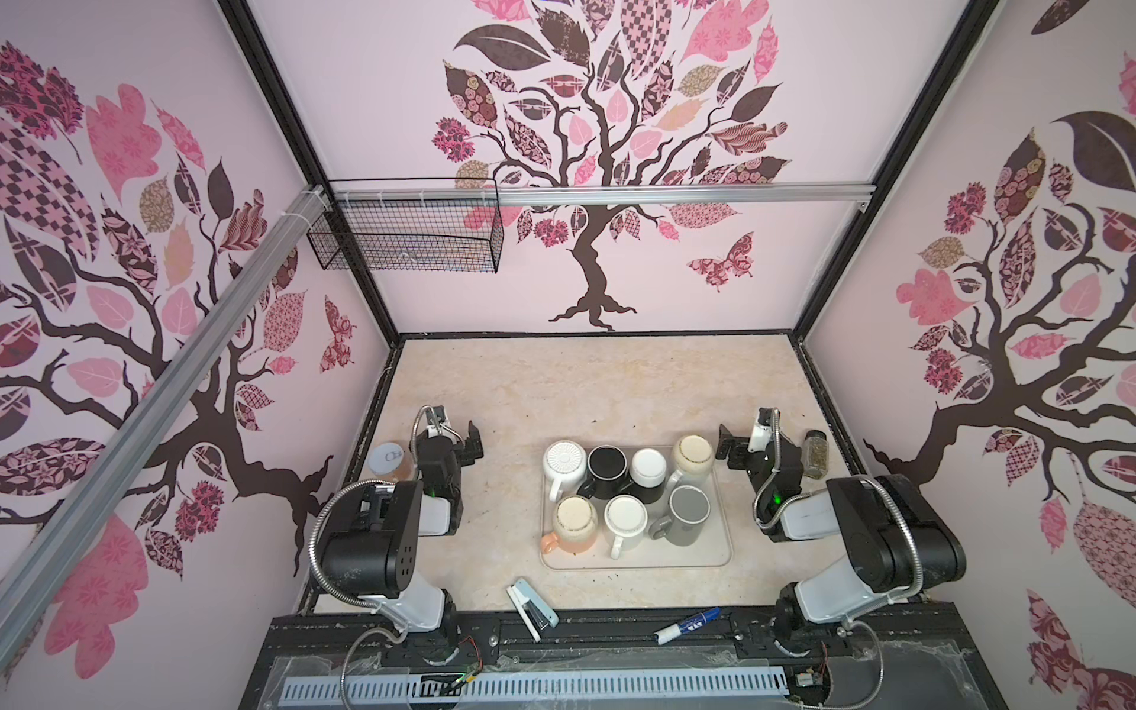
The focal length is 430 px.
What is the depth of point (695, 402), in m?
1.09
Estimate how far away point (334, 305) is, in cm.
98.9
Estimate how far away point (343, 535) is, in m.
0.47
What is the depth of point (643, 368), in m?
1.17
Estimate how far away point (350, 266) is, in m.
1.03
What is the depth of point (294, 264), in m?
0.85
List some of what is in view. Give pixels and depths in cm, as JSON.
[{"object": "peach orange mug", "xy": [575, 517], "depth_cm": 80.1}, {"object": "white ribbed-bottom mug", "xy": [565, 462], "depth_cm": 87.9}, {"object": "grey mug", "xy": [690, 507], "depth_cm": 79.2}, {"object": "orange tin can", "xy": [393, 461], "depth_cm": 91.8}, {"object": "translucent plastic tray", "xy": [712, 548], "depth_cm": 85.5}, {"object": "cream beige mug", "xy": [692, 454], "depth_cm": 88.9}]
